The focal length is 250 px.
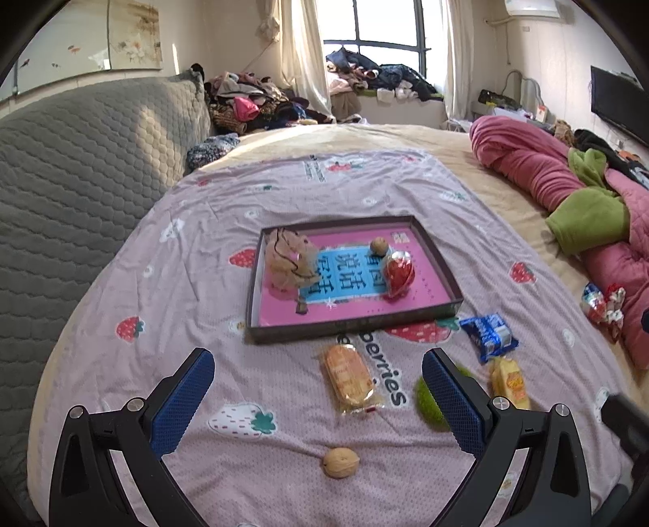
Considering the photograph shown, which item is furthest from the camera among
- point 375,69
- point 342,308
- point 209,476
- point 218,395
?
point 375,69

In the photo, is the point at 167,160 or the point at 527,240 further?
the point at 167,160

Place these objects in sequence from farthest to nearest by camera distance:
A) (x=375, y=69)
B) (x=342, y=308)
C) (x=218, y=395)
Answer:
(x=375, y=69) > (x=342, y=308) > (x=218, y=395)

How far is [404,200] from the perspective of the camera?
555mm

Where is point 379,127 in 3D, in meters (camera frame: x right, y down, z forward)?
(0.356, -0.906, 1.287)

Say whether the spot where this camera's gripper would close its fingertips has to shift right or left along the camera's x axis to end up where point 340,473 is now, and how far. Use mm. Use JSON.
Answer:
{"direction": "right", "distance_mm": 20}

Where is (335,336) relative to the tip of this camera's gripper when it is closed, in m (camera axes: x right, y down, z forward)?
(0.020, 0.044, 0.199)

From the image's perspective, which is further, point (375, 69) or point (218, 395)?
point (375, 69)

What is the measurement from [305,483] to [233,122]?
5.932 feet

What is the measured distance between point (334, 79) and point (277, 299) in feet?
8.60

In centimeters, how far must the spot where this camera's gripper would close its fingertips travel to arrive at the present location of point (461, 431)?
8.4

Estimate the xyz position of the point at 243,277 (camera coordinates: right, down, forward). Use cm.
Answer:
(-13.3, 0.0, 42.2)

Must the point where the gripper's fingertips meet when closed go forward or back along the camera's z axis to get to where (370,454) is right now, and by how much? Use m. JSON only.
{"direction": "forward", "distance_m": 0.076}

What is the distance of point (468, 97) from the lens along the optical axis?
2007mm

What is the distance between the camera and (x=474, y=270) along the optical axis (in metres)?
0.39

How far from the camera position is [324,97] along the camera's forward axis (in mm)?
1973

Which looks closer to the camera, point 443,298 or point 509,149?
point 443,298

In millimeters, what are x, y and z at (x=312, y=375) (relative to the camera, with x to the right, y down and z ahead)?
(-10, 118, 287)

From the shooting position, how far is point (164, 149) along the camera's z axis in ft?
2.75

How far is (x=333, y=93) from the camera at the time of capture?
2.02 meters

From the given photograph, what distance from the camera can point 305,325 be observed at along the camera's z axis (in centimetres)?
31.2

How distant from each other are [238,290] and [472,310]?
37.5cm

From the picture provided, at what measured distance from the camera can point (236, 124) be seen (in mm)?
1389

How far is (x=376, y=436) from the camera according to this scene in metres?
0.22

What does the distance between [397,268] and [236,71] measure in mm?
2633

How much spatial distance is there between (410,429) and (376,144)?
1.10 metres

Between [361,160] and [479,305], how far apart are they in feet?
2.11
